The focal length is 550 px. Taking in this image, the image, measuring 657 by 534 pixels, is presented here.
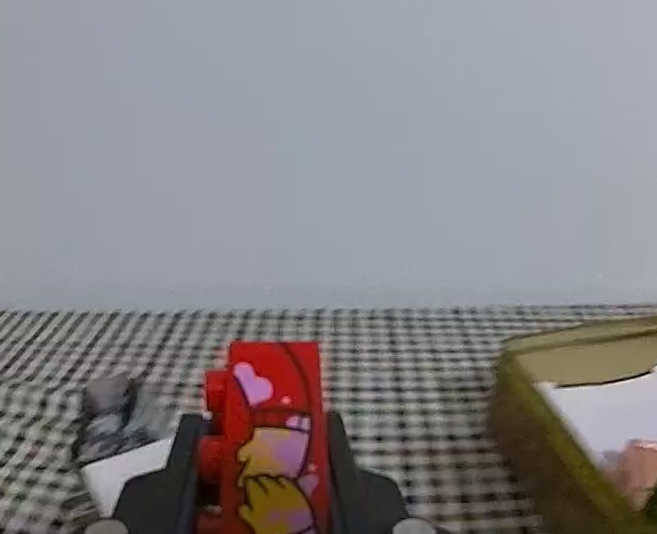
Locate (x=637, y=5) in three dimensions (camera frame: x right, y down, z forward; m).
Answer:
(0.242, -0.199, 0.335)

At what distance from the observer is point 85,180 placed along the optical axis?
39.2cm

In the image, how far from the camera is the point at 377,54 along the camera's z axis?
36.4cm

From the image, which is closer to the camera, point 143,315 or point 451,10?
point 451,10

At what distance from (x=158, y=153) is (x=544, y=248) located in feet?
1.021

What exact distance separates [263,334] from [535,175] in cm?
23.9

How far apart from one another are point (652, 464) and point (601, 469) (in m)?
0.061

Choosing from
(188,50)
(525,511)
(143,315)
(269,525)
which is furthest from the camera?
(143,315)

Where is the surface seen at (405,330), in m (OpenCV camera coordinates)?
(0.056, 0.046, 0.394)

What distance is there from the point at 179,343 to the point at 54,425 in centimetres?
11.6

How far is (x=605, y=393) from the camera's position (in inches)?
11.39

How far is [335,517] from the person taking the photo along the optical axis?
0.281 feet

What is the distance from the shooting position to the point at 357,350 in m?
0.369

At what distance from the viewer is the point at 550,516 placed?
212mm

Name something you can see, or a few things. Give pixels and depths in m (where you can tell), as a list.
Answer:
- gold box (552,451): 0.216 m
- small white block (116,473)
- red toy brick (271,487): 0.090 m

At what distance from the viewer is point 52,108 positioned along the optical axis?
37.0 centimetres

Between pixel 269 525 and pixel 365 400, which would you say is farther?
pixel 365 400

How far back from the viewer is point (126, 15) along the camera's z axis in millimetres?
348
